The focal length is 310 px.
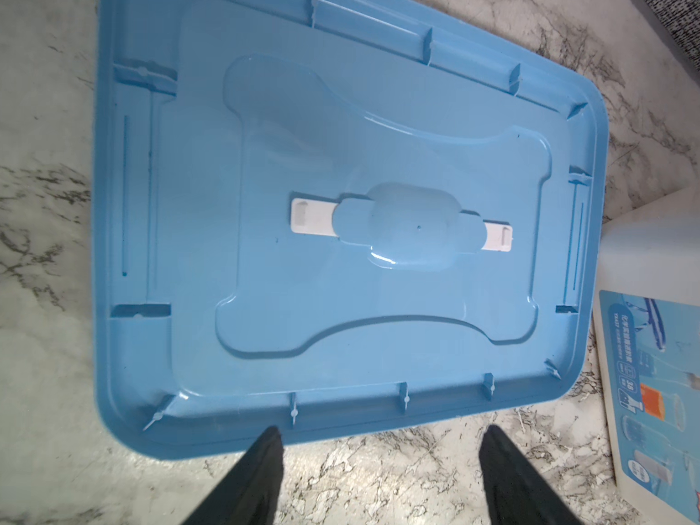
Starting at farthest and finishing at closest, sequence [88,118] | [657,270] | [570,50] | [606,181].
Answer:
1. [606,181]
2. [570,50]
3. [657,270]
4. [88,118]

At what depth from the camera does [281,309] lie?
185 millimetres

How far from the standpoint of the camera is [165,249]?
0.547ft

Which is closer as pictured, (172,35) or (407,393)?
(172,35)

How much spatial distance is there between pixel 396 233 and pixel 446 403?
4.84 inches

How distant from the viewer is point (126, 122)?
158 mm

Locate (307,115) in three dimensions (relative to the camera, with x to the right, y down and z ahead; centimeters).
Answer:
(-2.3, -7.9, 18.3)

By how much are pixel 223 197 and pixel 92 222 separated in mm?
54

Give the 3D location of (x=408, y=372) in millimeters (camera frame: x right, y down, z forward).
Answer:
(42, 72, 210)

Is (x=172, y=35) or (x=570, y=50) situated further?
(x=570, y=50)

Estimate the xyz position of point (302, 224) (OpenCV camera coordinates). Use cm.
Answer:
(-2.6, -2.0, 18.3)

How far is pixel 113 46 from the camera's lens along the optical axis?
0.154m

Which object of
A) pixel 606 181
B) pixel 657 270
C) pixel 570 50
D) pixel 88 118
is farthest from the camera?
pixel 606 181

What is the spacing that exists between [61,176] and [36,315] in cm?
6.2

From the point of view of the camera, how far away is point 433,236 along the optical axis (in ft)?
0.680

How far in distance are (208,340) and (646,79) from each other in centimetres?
42.7

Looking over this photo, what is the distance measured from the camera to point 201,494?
7.25 inches

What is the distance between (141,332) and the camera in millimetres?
167

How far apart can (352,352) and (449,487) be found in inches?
5.56

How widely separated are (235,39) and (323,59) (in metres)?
0.046

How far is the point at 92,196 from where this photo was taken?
0.148 meters

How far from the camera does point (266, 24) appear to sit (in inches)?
6.87

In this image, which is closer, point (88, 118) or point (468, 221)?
point (88, 118)
